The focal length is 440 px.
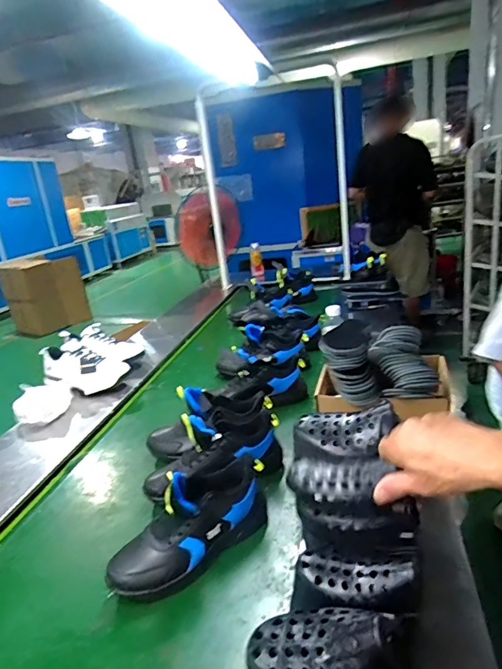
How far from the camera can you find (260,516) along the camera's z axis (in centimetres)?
77.6

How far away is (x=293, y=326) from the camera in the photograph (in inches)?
59.47

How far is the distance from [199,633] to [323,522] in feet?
0.803

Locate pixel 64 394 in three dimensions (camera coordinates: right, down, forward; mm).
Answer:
(-538, 173, 1270)

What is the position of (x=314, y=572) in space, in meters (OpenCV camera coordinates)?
(0.068, 0.255, 0.474)

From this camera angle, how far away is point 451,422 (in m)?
0.460

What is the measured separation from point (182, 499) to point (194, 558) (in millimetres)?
97

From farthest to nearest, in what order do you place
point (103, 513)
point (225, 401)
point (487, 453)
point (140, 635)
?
1. point (225, 401)
2. point (103, 513)
3. point (140, 635)
4. point (487, 453)

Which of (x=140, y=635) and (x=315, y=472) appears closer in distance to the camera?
(x=315, y=472)

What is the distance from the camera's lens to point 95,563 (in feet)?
2.406

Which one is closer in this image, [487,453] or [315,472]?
[487,453]

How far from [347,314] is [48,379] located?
51.63 inches

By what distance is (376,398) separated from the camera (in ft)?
2.921

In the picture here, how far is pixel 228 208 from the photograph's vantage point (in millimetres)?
2716

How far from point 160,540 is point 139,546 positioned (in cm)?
3.3

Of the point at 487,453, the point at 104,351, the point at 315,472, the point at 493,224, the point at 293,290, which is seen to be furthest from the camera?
the point at 493,224

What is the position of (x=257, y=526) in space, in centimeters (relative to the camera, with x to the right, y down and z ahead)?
(1.1, 32.9, 75.7)

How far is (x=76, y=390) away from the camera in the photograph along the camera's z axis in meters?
1.310

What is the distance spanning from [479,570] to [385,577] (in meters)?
1.433

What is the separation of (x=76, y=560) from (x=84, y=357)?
0.714m

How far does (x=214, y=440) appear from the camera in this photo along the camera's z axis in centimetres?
85.1

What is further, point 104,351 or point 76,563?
point 104,351

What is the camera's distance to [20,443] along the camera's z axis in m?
1.102
